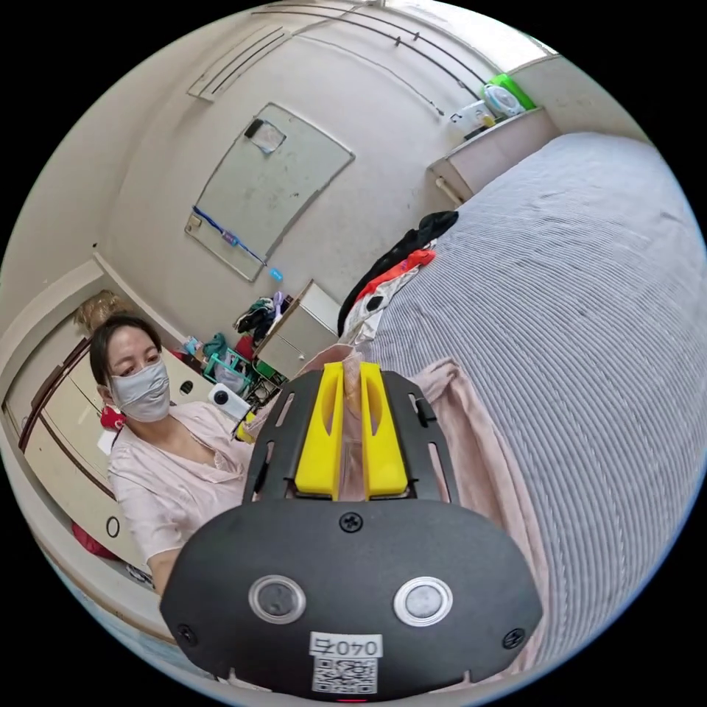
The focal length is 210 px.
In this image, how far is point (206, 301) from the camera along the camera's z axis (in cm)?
173.1

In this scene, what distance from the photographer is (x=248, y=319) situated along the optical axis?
143.1 centimetres

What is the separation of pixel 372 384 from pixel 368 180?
1.64 m

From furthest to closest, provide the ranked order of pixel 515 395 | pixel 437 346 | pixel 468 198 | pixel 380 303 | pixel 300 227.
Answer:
pixel 300 227 → pixel 468 198 → pixel 380 303 → pixel 437 346 → pixel 515 395

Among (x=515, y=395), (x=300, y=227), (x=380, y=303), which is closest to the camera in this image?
(x=515, y=395)

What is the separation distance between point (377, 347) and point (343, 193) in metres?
1.32

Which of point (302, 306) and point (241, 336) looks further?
point (241, 336)

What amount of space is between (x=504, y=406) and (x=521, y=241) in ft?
1.42

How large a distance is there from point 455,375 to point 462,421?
2.94 inches

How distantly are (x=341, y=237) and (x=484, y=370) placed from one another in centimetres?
148.3

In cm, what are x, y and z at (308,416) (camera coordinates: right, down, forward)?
(-1.9, 2.3, 8.1)

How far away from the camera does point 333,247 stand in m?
1.43

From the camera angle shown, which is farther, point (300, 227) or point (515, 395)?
point (300, 227)

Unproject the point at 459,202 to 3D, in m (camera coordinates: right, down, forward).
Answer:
(0.732, -1.098, 1.080)

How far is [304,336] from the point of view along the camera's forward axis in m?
1.34

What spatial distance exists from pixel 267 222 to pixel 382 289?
123.9 centimetres

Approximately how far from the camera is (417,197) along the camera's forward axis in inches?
46.19

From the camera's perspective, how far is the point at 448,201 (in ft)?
3.78

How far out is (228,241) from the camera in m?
1.35

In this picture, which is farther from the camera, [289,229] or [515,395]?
[289,229]

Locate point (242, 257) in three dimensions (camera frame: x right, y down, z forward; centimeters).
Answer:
(-93.9, -86.4, 146.1)

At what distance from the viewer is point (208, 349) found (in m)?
1.90

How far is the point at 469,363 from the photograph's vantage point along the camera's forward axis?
308mm
